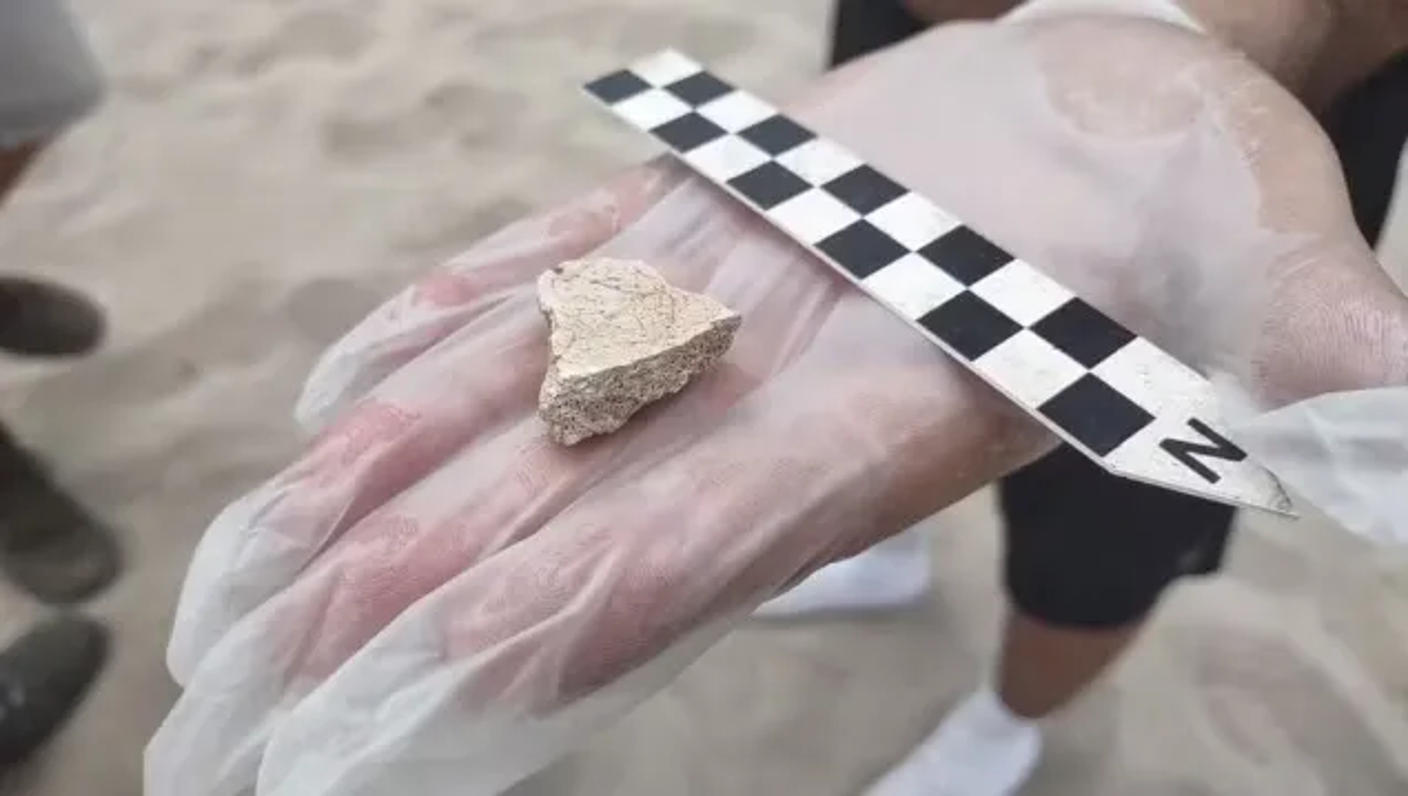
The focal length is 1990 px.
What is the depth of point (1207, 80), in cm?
32.1
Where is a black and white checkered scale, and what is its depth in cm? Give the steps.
Position in the image: (952, 284)
Edges: (619, 72), (1291, 511)
Span in the image = sqrt((1291 - 619)^2 + (511 - 72)^2) = 803 px
Real span: about 12.3 cm
Distance = focal length * real span / span in the image = 1990 * 12.3 / 803 = 30.5 cm
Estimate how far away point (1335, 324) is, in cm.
27.5
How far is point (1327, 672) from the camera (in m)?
0.43
